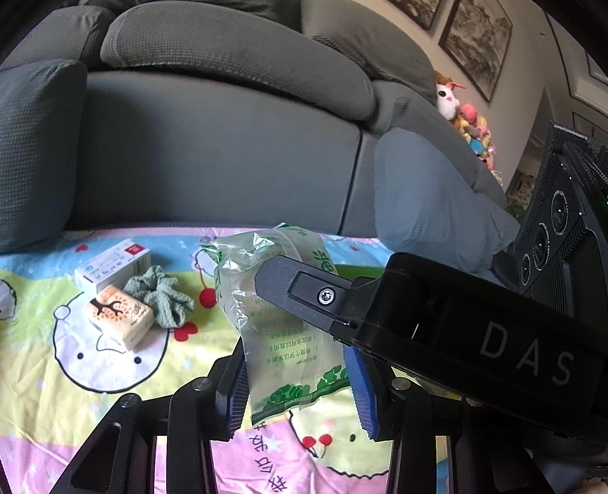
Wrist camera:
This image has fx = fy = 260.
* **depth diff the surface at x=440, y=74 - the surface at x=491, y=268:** -281 mm.
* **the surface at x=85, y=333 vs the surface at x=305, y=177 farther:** The surface at x=305, y=177.
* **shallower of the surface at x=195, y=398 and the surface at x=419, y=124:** The surface at x=195, y=398.
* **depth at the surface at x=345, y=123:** 632 mm.
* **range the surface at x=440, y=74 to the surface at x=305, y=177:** 831 mm.
